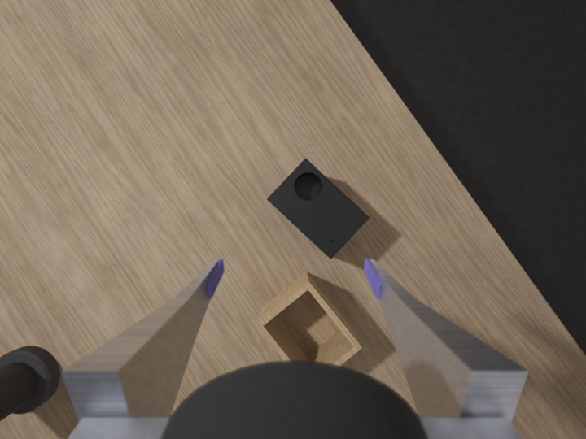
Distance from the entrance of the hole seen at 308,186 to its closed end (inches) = 1 inch
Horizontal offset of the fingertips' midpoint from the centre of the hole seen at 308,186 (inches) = 3 inches
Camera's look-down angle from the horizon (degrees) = 89°
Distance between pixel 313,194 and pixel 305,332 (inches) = 8 inches
